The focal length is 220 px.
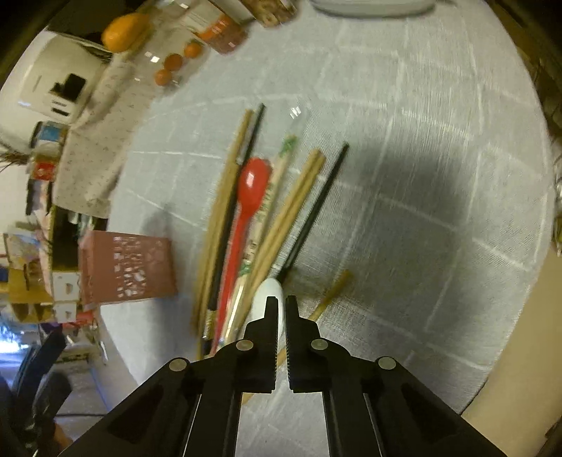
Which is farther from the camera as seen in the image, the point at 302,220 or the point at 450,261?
the point at 302,220

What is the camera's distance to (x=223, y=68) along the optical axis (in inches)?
8.43

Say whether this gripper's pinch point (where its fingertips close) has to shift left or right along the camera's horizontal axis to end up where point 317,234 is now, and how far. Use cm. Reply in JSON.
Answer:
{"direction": "right", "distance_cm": 2.3}

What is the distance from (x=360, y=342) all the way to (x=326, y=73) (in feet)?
0.738

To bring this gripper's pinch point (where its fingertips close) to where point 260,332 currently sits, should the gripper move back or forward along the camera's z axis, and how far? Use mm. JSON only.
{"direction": "back", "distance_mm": 41}

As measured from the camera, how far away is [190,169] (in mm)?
220

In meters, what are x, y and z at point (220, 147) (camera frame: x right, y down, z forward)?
(-0.063, -0.102, 0.199)

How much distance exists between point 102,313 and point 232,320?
1.605ft

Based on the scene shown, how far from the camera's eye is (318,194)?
0.150 m

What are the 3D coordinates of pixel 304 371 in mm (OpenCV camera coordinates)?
(8, 44, 67)

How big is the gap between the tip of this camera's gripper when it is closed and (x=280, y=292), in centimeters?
2.4

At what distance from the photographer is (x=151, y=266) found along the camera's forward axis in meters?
0.199

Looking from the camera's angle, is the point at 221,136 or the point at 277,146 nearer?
the point at 277,146

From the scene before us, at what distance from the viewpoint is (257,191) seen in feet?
0.544

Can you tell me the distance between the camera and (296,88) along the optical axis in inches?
6.34

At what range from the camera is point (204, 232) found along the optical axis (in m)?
0.202

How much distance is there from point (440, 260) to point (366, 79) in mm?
154

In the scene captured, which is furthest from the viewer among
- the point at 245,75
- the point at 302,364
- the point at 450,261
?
the point at 245,75

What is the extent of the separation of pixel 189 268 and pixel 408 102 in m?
0.253

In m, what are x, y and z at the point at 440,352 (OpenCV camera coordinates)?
(0.106, 0.070, 0.103)

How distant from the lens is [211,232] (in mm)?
193

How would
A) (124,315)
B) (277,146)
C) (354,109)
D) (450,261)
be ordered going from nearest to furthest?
(450,261), (354,109), (277,146), (124,315)

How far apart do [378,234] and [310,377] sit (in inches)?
3.92

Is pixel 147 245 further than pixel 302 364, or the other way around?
pixel 147 245

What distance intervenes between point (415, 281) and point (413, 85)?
0.152m

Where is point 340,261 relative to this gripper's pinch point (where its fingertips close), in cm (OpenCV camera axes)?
(3.8, -2.7, 1.2)

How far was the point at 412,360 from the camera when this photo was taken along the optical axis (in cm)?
11.2
